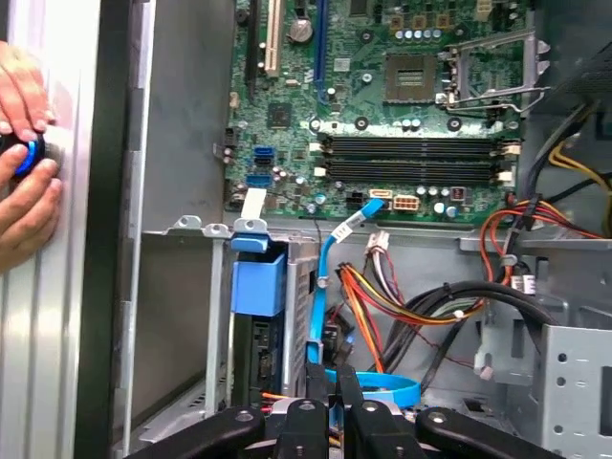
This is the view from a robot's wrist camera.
* **pixel (x=123, y=255)/pixel (x=214, y=124) closer to camera:** Pixel (x=123, y=255).
* **pixel (x=108, y=293)/pixel (x=55, y=357) closer to camera:** Pixel (x=108, y=293).
* **pixel (x=287, y=128)/pixel (x=176, y=367) closer to camera:** Pixel (x=176, y=367).
